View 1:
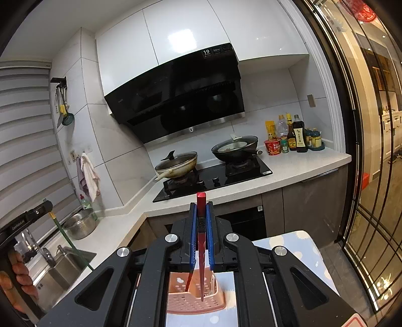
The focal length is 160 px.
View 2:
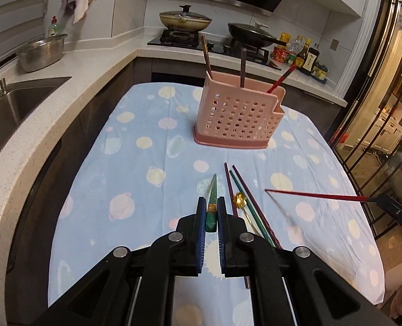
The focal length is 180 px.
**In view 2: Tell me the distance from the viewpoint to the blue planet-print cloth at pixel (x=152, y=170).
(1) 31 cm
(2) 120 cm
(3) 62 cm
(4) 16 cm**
(1)

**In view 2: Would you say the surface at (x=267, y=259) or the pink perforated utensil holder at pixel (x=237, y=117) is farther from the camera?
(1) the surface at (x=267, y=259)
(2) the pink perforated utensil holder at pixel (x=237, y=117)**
(2)

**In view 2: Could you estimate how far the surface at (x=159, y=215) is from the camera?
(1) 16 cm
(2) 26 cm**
(2)

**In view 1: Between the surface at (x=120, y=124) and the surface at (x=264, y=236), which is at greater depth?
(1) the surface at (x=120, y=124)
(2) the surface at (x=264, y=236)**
(1)

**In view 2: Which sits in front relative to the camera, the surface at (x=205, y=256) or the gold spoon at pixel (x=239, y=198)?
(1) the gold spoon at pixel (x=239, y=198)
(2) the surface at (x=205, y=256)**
(2)

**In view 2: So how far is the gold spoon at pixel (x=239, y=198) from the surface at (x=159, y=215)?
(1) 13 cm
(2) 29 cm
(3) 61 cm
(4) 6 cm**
(1)

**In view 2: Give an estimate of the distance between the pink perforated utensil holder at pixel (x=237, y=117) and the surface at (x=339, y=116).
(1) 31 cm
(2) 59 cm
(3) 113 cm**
(3)

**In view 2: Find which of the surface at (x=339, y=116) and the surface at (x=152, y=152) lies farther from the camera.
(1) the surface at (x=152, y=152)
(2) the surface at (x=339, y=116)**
(2)

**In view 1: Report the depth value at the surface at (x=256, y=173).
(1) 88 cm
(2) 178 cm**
(1)

